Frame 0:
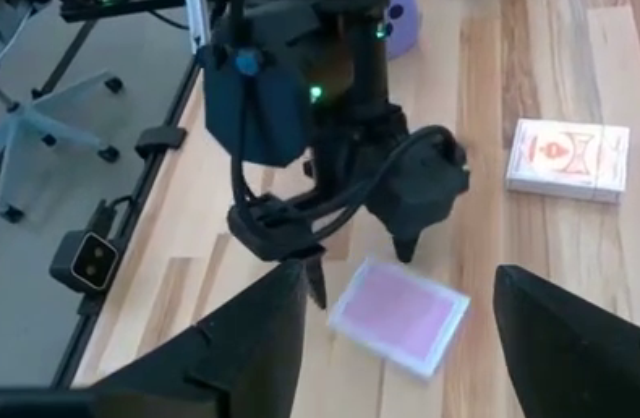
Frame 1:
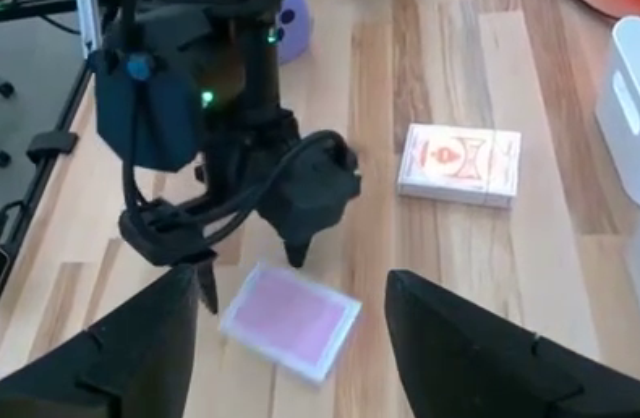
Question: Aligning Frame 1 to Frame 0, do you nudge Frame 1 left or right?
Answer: right

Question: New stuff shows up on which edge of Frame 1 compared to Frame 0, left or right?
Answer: right

